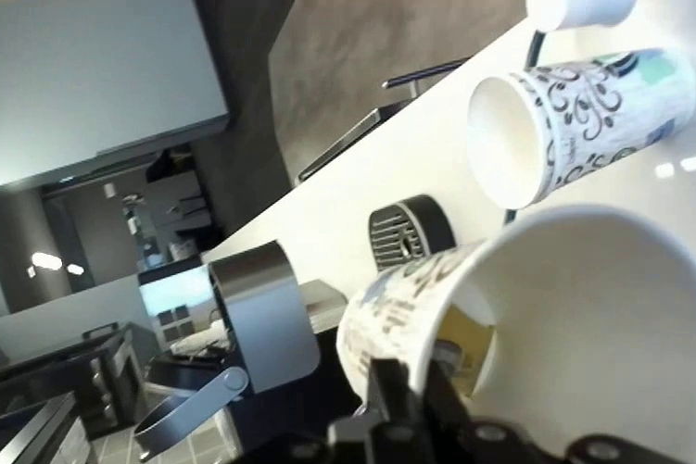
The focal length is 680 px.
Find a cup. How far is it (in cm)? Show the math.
Location: (564, 116)
Edges: (570, 63), (593, 171)
Span in pixels = sqrt((593 - 570)**2 + (171 - 63)**2) = 110 px
Physical span ~ 6.8 cm
Depth = focal length * physical span / span in pixels = 680 * 6.8 / 110 = 42.0 cm
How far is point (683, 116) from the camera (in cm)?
43.8
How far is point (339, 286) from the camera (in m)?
1.424
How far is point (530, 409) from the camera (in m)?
0.230
